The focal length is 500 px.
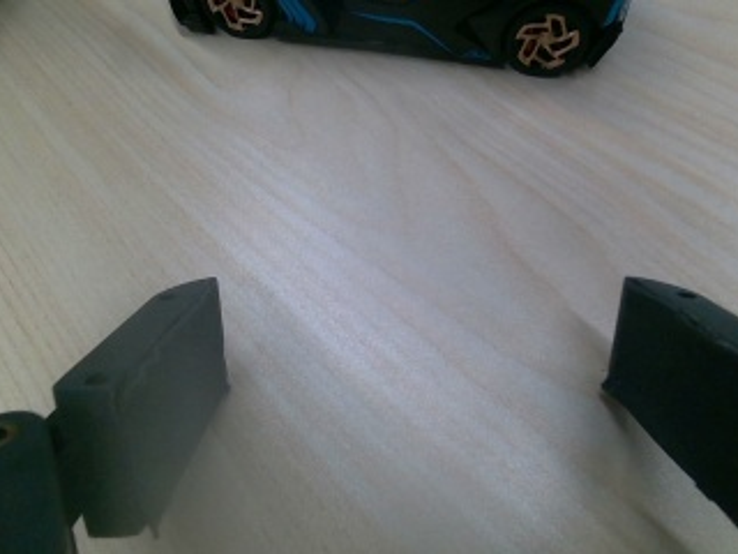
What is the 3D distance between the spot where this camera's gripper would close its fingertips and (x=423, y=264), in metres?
0.010

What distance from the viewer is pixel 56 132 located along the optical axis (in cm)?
13.7

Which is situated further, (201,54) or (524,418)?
(201,54)

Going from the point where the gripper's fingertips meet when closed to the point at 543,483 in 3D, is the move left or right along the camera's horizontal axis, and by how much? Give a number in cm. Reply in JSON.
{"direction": "right", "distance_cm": 2.2}

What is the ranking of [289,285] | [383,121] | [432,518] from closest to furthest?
[432,518] < [289,285] < [383,121]

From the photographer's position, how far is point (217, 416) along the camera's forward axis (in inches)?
3.88

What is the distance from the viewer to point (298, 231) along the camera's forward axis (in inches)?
4.70

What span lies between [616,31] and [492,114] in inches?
1.54

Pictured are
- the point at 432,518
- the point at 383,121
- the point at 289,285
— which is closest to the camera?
the point at 432,518

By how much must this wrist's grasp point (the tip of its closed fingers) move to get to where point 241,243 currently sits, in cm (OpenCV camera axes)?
(-4.0, -1.4, 0.6)

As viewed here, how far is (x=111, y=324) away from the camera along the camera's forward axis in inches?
4.26

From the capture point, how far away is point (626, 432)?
96 millimetres

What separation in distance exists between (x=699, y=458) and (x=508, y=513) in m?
0.036

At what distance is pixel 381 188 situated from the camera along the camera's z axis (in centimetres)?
12.5

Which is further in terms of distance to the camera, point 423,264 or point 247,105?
point 247,105

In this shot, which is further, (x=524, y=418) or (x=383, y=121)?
(x=383, y=121)

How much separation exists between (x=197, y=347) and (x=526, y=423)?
0.206ft

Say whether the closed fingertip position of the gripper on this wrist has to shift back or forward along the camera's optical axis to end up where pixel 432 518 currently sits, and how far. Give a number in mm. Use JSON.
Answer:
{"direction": "back", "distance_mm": 23}

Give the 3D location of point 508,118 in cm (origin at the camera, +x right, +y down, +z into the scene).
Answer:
(3.8, -4.3, 13.7)

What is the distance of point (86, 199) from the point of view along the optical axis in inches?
4.93

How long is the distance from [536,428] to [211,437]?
0.063 meters

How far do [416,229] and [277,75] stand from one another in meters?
0.067

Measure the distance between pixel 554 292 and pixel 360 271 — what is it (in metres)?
0.043

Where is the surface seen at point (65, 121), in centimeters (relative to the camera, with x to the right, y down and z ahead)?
(-8.4, -4.3, 13.9)

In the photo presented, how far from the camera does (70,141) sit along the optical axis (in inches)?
5.32

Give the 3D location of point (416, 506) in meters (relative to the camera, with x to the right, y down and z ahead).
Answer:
(0.009, 0.041, 0.090)

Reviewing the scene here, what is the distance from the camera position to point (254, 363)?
104mm
